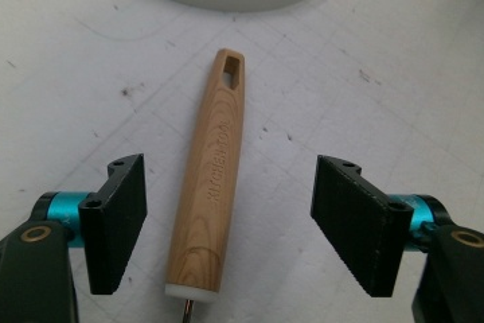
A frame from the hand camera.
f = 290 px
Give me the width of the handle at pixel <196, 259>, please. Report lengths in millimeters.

22 millimeters

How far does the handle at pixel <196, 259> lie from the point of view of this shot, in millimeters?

107 millimeters

